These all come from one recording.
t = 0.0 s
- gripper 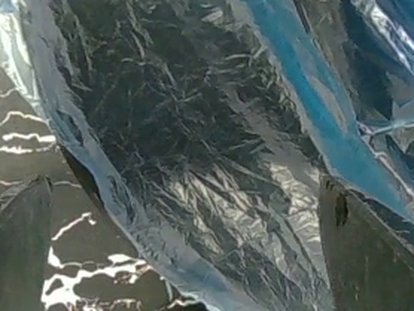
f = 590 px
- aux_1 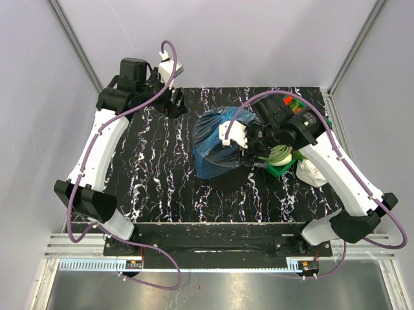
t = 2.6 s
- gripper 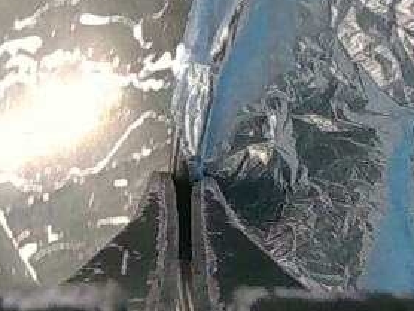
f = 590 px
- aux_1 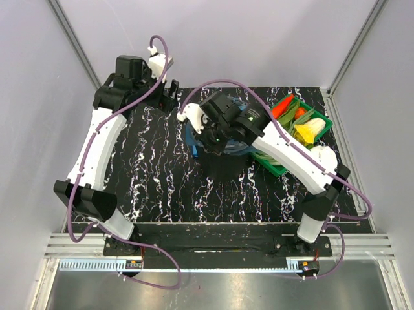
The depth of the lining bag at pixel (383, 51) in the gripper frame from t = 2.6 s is 0.17 meters.
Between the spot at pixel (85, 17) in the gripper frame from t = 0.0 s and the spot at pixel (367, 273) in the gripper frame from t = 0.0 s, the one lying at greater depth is the spot at pixel (85, 17) in the gripper frame from t = 0.0 s.
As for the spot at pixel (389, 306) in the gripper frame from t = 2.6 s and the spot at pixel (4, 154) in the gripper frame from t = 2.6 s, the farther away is the spot at pixel (4, 154) in the gripper frame from t = 2.6 s.
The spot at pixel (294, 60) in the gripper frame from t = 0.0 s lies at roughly 0.16 meters from the camera.
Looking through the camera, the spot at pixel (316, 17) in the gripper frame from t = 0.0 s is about 0.16 meters away.
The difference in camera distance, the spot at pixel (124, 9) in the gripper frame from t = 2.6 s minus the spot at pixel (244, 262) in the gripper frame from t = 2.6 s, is 0.30 meters.
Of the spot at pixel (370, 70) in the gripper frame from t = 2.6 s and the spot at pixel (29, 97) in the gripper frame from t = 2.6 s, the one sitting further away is the spot at pixel (29, 97) in the gripper frame from t = 2.6 s.
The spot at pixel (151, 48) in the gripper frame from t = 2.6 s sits 0.40 meters from the camera.
